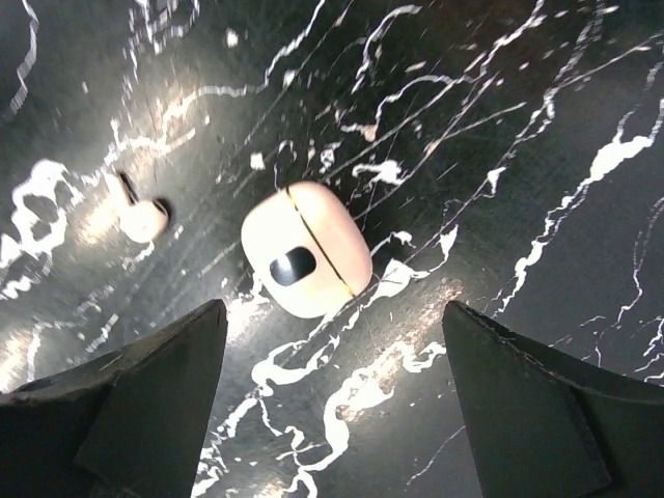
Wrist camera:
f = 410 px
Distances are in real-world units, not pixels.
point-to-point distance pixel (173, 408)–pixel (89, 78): 0.140 metres.
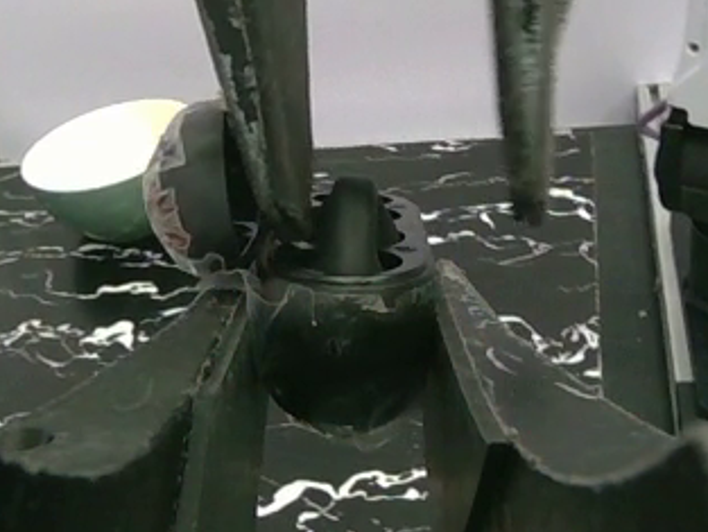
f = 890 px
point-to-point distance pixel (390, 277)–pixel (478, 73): 0.739 metres.
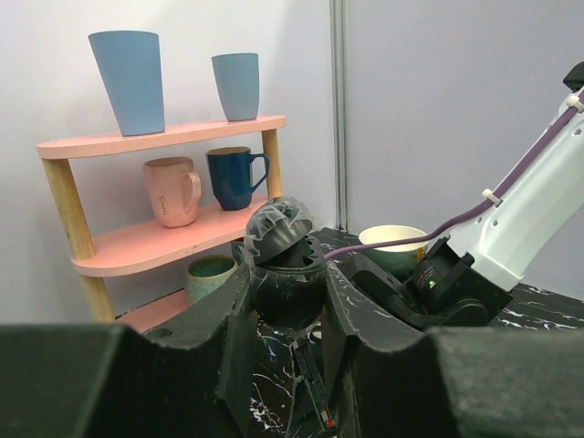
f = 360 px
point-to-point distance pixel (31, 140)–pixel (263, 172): 0.419 metres.
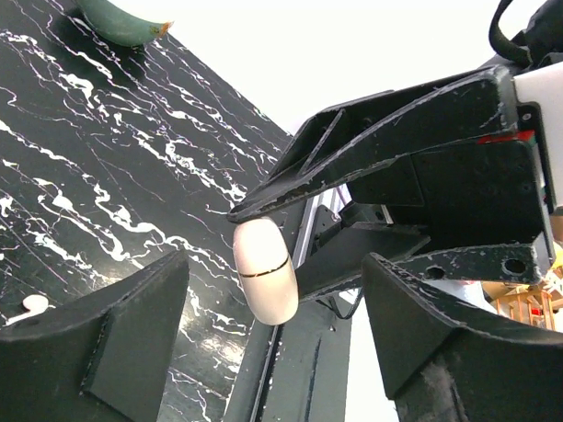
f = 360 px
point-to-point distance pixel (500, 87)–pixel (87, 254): 0.369 metres.
